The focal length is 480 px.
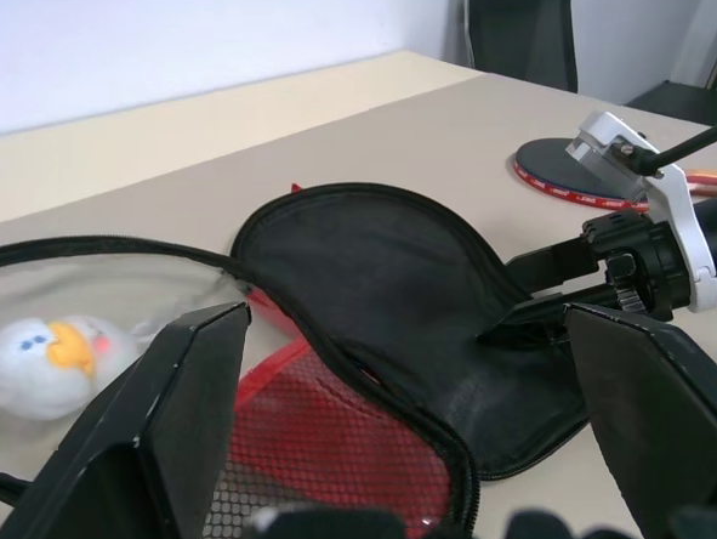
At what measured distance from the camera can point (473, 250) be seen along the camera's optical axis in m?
0.348

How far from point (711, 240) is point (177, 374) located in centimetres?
24.6

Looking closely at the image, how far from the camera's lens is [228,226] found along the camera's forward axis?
0.369 m

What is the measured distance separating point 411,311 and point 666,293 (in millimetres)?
137

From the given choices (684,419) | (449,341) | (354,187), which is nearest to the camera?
(684,419)

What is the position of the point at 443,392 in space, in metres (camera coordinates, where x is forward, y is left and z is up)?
(0.250, -0.045, -0.065)

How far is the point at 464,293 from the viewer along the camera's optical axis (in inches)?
12.31

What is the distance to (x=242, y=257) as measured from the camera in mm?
331

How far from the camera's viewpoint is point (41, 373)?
222 millimetres

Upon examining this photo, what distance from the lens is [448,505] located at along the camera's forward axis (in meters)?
0.196

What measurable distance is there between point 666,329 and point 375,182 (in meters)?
0.353

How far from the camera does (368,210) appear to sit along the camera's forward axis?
380 millimetres

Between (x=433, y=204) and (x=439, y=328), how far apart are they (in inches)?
5.67

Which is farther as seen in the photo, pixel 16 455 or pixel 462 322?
pixel 462 322

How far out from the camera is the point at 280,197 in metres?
0.386

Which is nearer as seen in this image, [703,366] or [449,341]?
[703,366]

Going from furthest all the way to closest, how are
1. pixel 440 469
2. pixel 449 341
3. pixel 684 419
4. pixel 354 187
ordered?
pixel 354 187, pixel 449 341, pixel 440 469, pixel 684 419

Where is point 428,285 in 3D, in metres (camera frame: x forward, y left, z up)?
(0.315, -0.046, -0.011)

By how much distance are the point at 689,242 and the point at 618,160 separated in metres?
0.050

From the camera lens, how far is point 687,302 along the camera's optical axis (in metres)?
0.229

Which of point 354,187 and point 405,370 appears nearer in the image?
point 405,370

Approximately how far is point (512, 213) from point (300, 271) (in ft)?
0.649

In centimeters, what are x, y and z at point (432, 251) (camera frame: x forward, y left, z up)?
(34.2, -5.3, 1.2)
